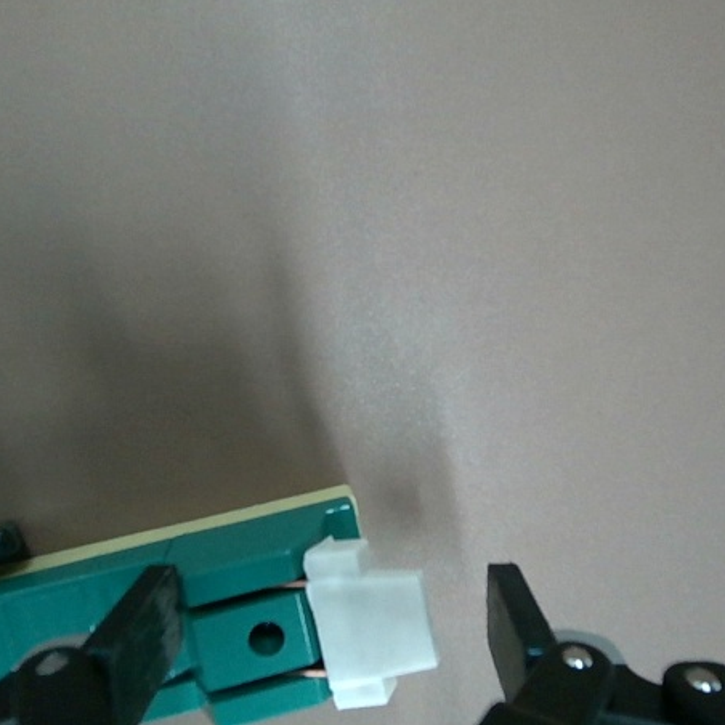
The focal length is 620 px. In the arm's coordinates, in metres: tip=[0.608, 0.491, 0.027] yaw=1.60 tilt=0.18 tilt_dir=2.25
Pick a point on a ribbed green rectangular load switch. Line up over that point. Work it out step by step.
Ribbed green rectangular load switch: pixel (249, 632)
Where the gripper would land: (331, 597)
Gap right in the image ≈ -0.021 m
Gap up in the image ≈ -0.004 m
Image right, in the arm's axes = (cos(yaw), sin(yaw)) = (cos(1.60), sin(1.60)) = (-0.029, 1.000)
Image up, in the arm's axes = (-sin(yaw), cos(yaw)) = (-1.000, -0.029)
Move = gap right · image right + gap up · image up = -0.021 · (-0.029, 1.000) + (-0.004) · (-1.000, -0.029) = (0.005, -0.021) m
Goal = tip + move = (0.608, 0.491) + (0.005, -0.021) = (0.613, 0.470) m
Distance to move = √(0.005² + (-0.021)²) = 0.022 m
Lined up to begin with (within 0.02 m)? 0.022 ≥ 0.02, so no
